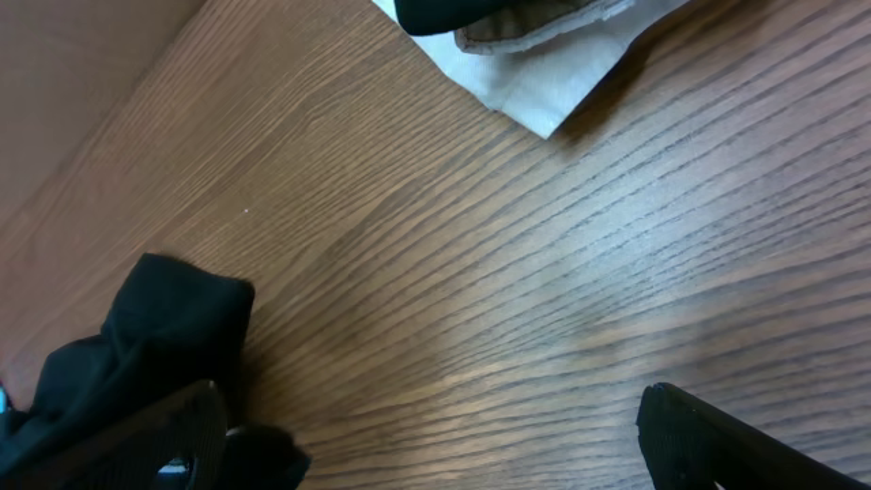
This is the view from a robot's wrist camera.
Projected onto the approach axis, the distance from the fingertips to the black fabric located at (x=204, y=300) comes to 9.0 in.
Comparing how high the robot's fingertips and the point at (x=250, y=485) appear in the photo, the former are higher.
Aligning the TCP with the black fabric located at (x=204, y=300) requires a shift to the left.
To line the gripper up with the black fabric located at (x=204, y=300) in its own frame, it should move 7.2 in left and 4.6 in down.
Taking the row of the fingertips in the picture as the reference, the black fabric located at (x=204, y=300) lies above it.
